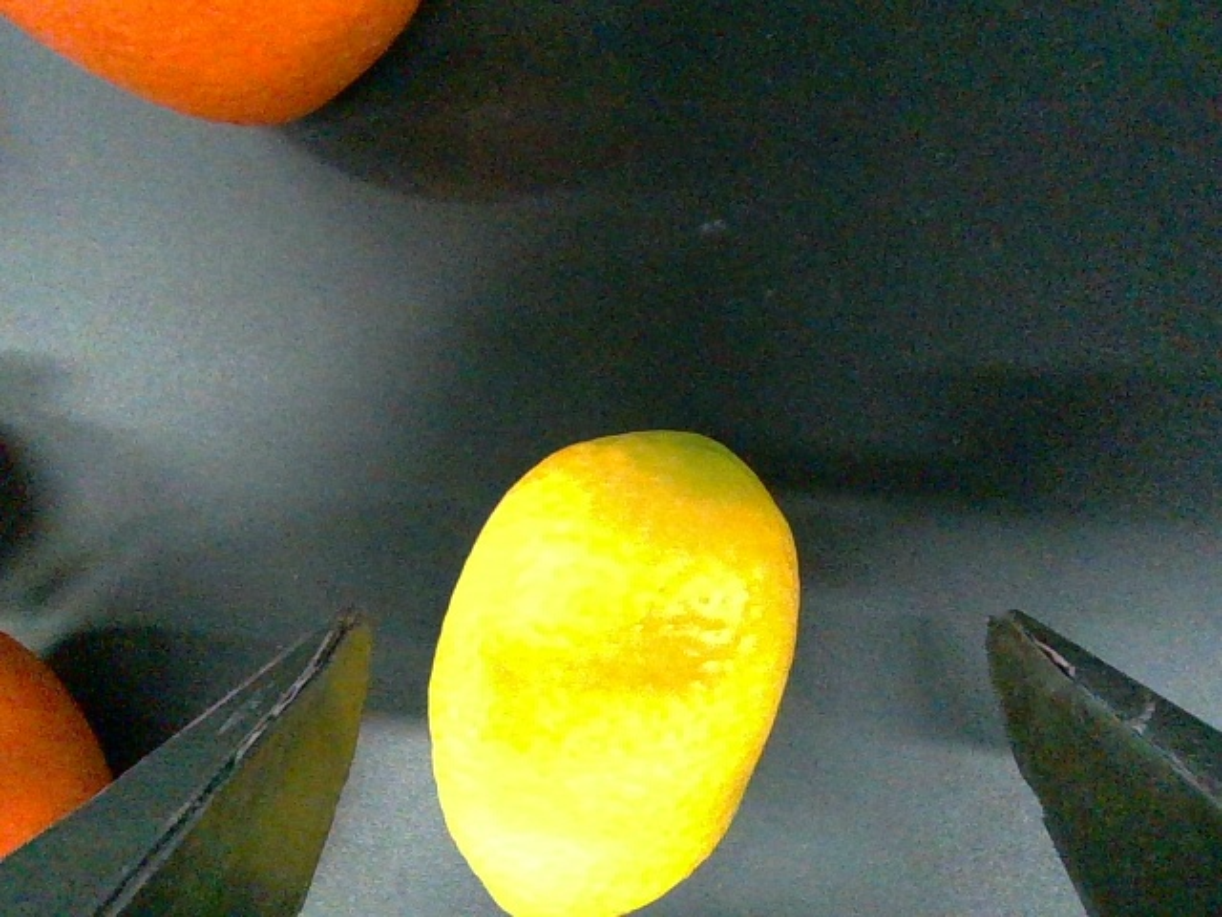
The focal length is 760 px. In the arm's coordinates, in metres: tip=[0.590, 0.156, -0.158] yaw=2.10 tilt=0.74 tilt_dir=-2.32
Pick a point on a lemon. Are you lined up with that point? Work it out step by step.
Lemon: pixel (615, 669)
Going straight down, the gripper lands at: (672, 638)
Gap right in the picture ≈ -0.008 m
Gap up in the picture ≈ -0.004 m
Picture right, in the arm's axes = (cos(yaw), sin(yaw)) = (cos(2.10), sin(2.10)) = (-0.505, 0.863)
Picture up, in the arm's axes = (-sin(yaw), cos(yaw)) = (-0.863, -0.505)
Move = gap right × picture right + gap up × picture up = -0.008 × (-0.505, 0.863) + (-0.004) × (-0.863, -0.505) = (0.007, -0.005) m
Goal = tip + move = (0.590, 0.156) + (0.007, -0.005) = (0.597, 0.151) m
Length of the move = √(0.007² + (-0.005)²) = 0.009 m
Lined up (within 0.02 m)? 0.009 < 0.02, so yes
